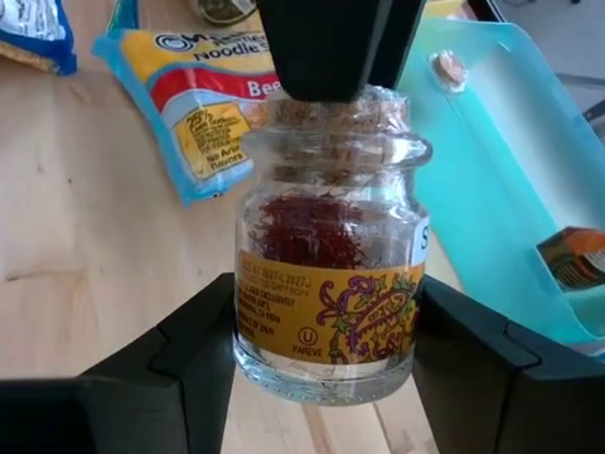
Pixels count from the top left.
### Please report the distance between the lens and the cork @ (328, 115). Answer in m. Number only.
0.075

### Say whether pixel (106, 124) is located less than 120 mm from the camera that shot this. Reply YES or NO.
NO.

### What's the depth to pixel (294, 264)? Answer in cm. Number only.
7.7

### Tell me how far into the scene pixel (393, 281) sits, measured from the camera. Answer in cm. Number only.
8.0

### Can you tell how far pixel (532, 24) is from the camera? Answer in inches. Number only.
113.8

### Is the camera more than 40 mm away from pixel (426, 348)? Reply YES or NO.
YES.

